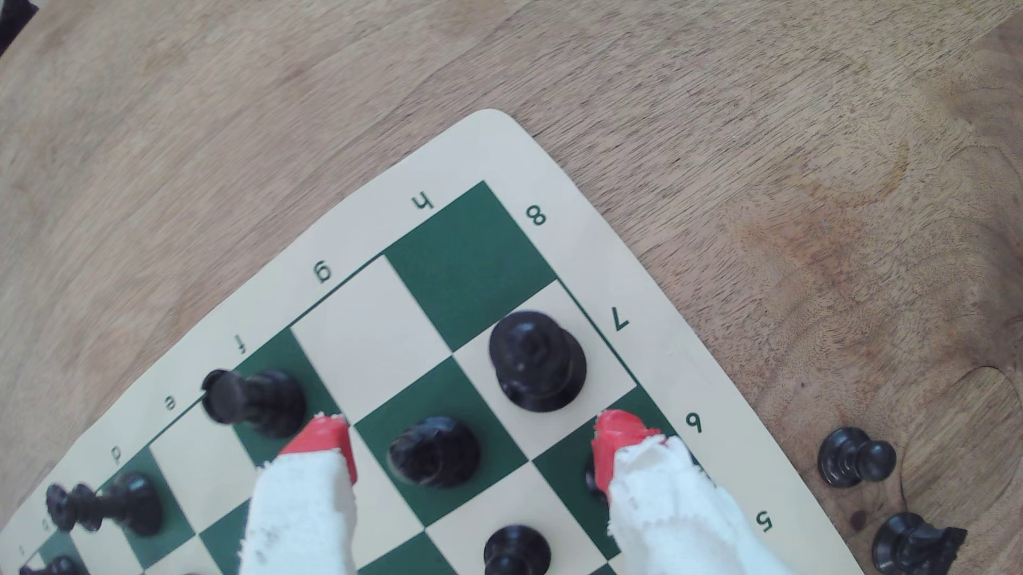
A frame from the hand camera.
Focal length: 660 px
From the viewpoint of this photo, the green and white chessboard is 18.8 centimeters away.
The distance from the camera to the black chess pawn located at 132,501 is 17.0 centimeters.
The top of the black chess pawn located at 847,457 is 2.9 centimeters above the tabletop.
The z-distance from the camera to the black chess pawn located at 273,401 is 17.1 centimeters.
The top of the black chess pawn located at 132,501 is 5.3 centimeters above the tabletop.
